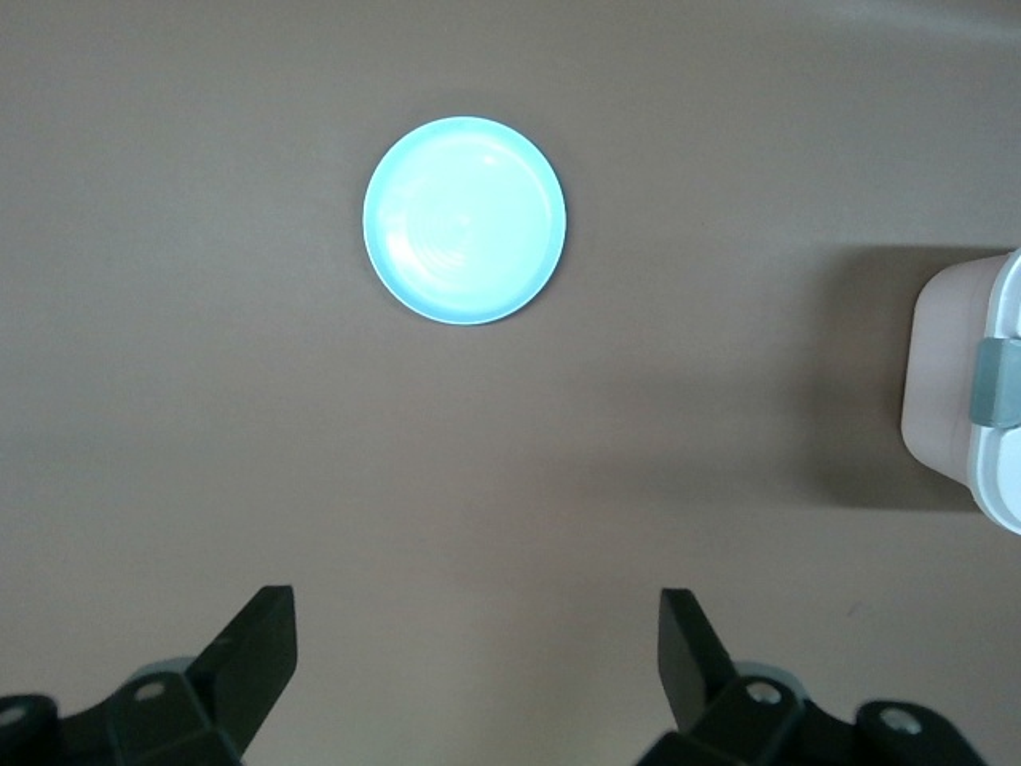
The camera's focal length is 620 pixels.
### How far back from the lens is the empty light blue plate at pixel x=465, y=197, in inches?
22.3 inches

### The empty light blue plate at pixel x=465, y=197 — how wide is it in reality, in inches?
7.3 inches

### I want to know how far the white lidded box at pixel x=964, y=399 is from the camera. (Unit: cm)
49.5 centimeters

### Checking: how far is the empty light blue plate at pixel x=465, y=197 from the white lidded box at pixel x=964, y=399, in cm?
45.5 centimeters

